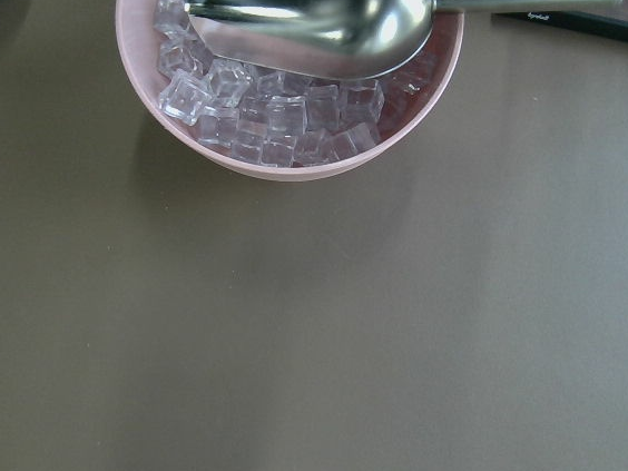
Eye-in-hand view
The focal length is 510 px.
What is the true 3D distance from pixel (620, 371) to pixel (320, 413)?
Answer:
~21 cm.
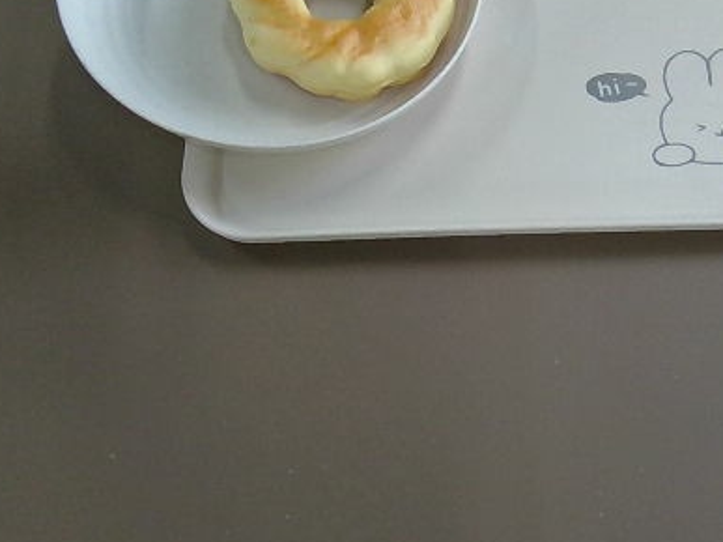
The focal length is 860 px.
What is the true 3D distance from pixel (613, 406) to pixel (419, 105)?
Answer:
~17 cm.
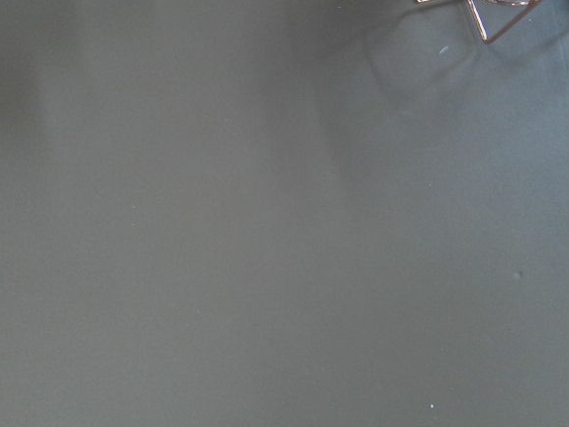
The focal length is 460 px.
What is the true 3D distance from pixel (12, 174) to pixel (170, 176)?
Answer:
~11 cm.
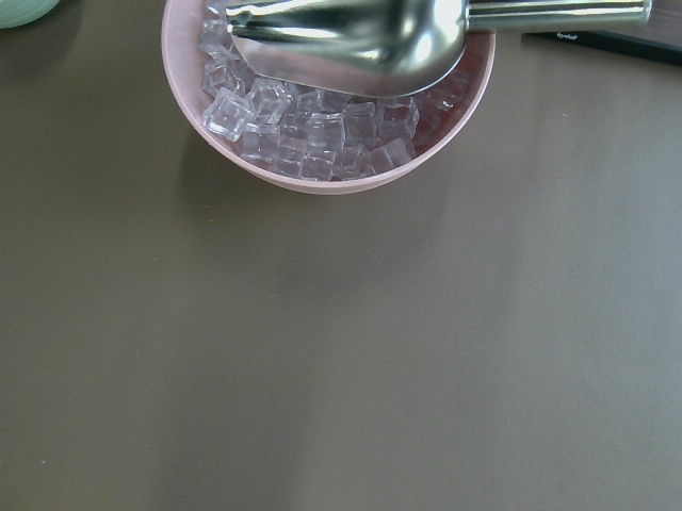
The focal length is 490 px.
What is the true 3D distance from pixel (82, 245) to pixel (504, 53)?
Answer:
~36 cm.
